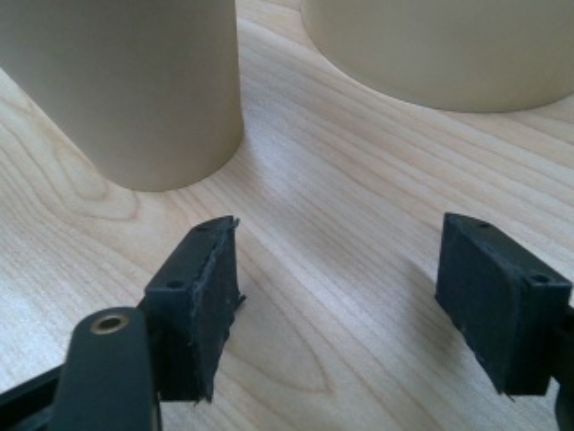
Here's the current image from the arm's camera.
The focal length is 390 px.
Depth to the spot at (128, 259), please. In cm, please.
About 12 cm.
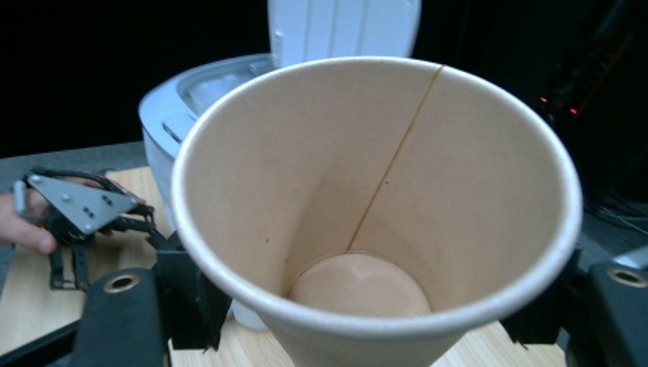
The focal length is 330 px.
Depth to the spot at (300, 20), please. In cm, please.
About 32 cm.
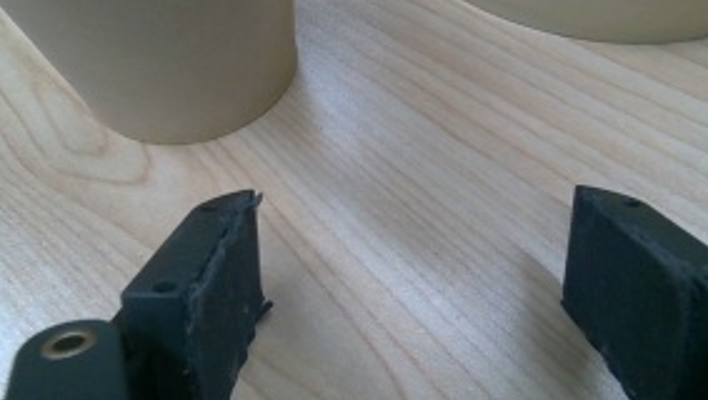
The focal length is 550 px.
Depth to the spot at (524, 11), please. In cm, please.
About 14 cm.
